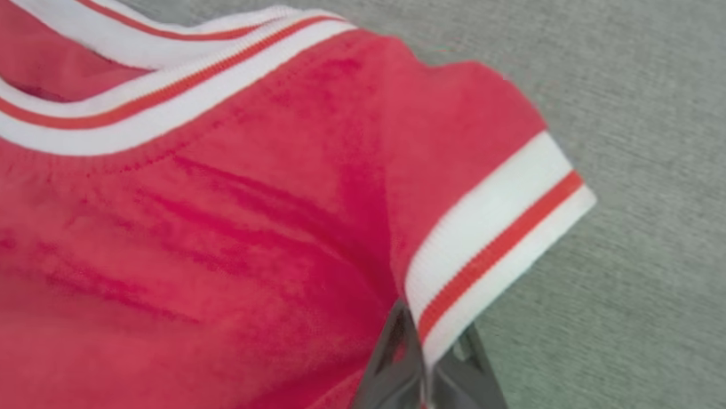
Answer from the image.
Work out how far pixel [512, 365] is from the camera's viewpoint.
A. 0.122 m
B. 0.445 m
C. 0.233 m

A

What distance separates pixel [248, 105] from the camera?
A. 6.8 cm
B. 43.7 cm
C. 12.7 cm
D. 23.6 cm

C

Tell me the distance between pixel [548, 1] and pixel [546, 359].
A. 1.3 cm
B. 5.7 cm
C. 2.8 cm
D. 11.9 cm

D

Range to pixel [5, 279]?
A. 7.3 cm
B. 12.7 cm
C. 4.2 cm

B

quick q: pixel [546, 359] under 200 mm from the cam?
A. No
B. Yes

B

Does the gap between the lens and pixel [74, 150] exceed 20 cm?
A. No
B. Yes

A

